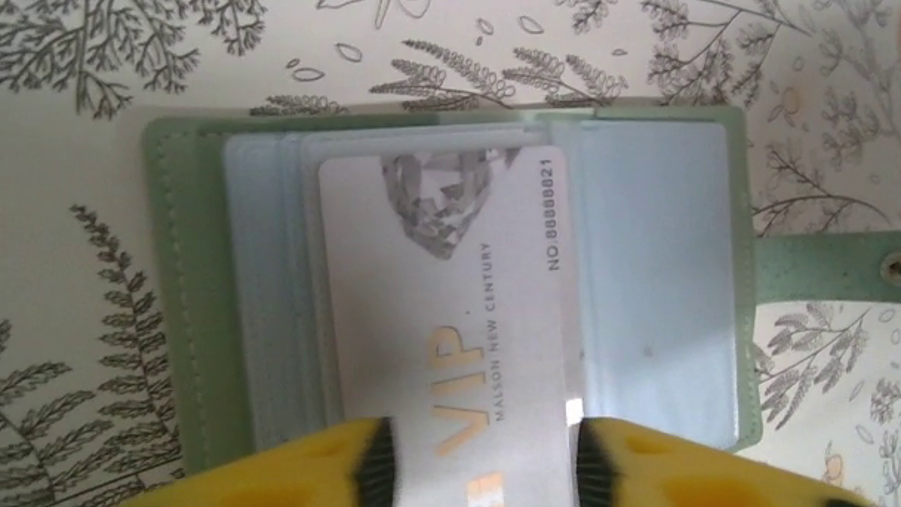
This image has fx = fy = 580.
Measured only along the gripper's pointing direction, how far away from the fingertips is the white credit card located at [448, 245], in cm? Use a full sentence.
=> The white credit card located at [448, 245] lies ahead of the gripper tips, along the gripper axis, by 3.8 cm.
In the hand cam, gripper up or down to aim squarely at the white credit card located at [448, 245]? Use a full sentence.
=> To be aimed dead at the white credit card located at [448, 245], I should move in my camera view up.
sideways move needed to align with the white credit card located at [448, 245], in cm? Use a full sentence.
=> The sideways correction needed to align the end effector with the white credit card located at [448, 245] is 0.7 cm to the left.
